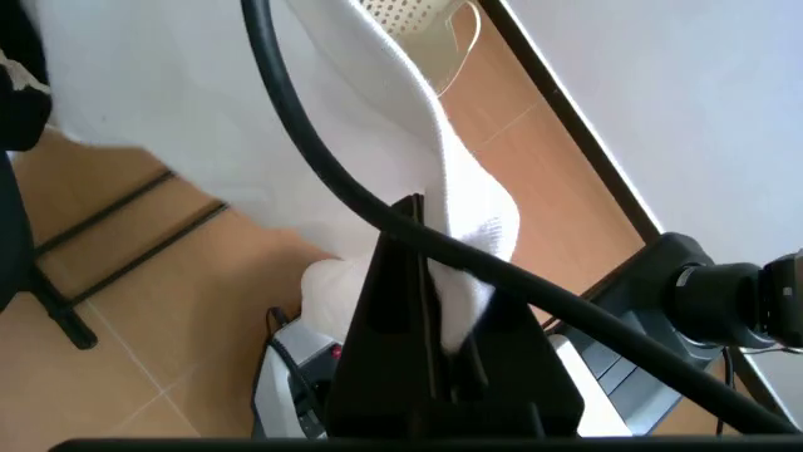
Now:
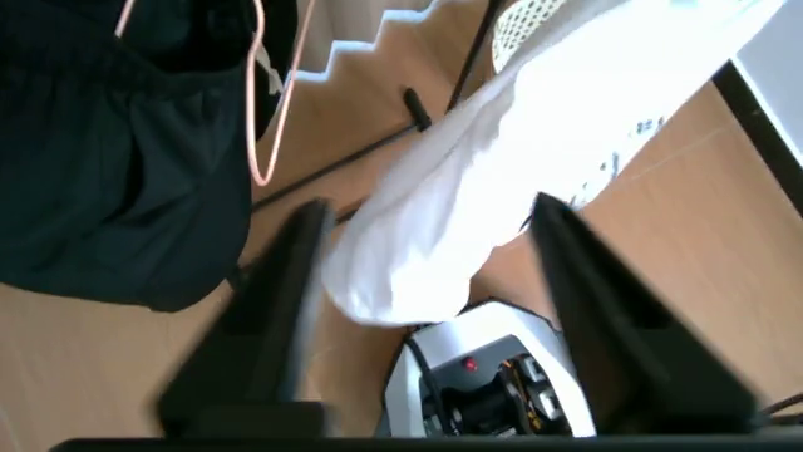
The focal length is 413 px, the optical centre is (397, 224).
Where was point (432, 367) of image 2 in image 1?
[299, 362]
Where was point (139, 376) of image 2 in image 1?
out of view
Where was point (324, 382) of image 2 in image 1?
[190, 405]
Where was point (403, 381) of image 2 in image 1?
[271, 382]
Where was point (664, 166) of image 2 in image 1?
[493, 141]
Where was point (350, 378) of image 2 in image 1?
[220, 394]
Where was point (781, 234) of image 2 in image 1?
[586, 189]
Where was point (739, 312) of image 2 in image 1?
[566, 259]
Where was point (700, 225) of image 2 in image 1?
[528, 190]
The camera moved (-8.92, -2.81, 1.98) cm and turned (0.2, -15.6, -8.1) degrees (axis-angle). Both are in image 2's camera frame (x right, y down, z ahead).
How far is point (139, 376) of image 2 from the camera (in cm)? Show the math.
Same point in image 1: out of view, so can't triangulate
Estimated depth ≈ 115.0 cm
